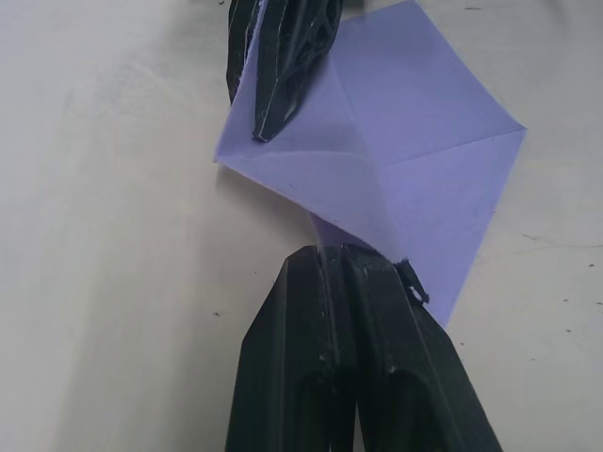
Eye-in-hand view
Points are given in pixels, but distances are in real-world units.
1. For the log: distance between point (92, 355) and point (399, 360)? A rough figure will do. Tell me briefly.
Just about 8 cm.
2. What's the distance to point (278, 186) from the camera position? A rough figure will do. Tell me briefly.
Roughly 11 cm from the viewpoint.
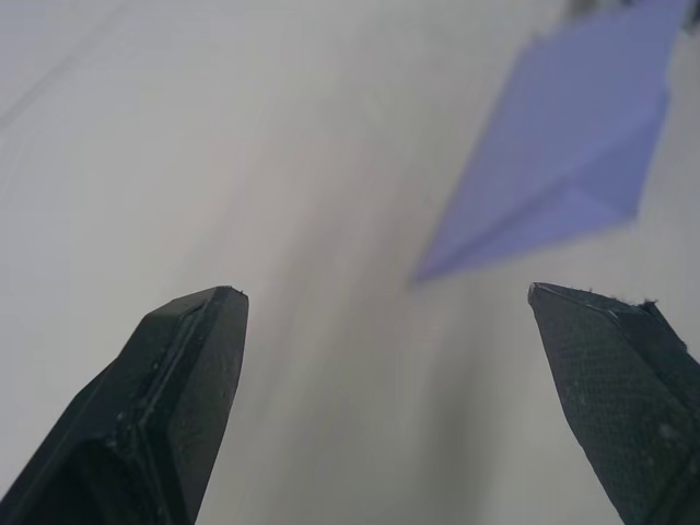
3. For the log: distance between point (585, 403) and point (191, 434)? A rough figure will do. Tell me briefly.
Just about 7 cm.
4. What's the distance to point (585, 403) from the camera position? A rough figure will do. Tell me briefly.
Roughly 8 cm from the viewpoint.
